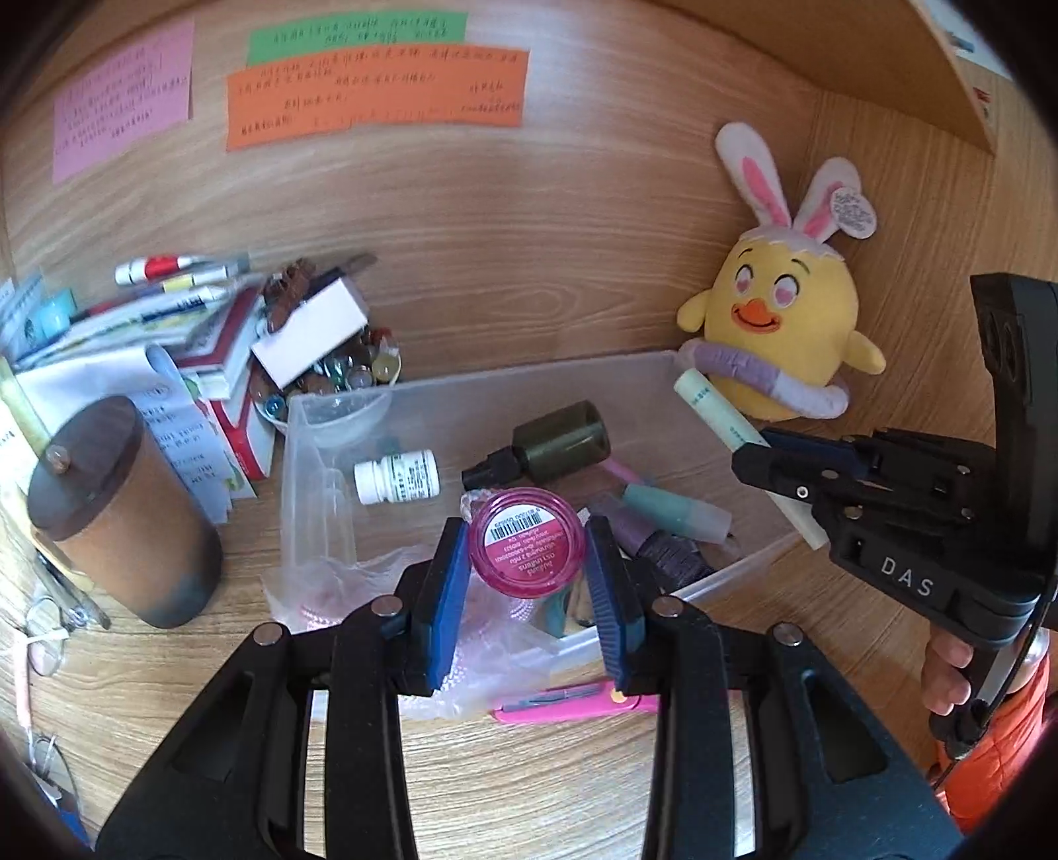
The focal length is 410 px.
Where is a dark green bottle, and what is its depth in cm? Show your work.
Pixel: (563, 440)
Edge pixels: (462, 483), (605, 425)
Size in pixels = √((605 - 462)² + (483 - 425)²) = 154 px
Actual size ≈ 9.6 cm
Depth = focal length · actual size / size in pixels = 410 · 9.6 / 154 = 25.6 cm
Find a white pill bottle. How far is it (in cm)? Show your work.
Pixel: (397, 475)
Edge pixels: (393, 455), (399, 502)
Size in pixels = √((399 - 393)² + (502 - 455)²) = 47 px
Actual size ≈ 2.8 cm
Depth = focal length · actual size / size in pixels = 410 · 2.8 / 47 = 24.4 cm
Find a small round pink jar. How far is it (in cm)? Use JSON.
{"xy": [528, 542], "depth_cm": 11.9}
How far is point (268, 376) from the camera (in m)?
0.23
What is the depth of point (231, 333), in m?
0.18
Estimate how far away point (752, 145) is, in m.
0.25
